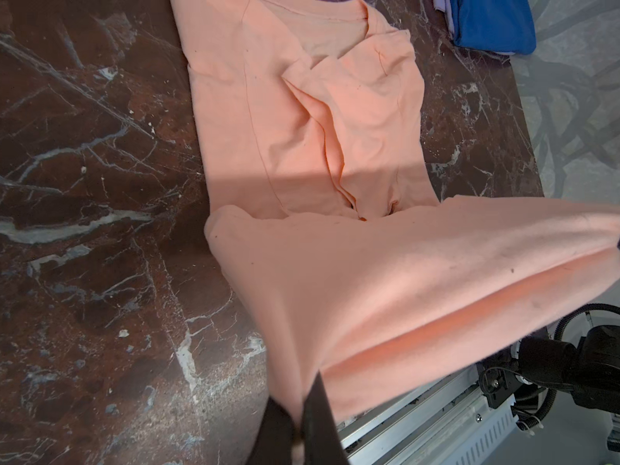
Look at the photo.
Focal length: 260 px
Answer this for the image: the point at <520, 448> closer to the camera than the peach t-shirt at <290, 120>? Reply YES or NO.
NO
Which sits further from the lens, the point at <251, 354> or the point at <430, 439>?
point at <430, 439>
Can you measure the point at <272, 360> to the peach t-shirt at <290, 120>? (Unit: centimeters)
25.0
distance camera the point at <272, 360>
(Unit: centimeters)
8.0
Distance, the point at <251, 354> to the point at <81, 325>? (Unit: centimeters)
13.0
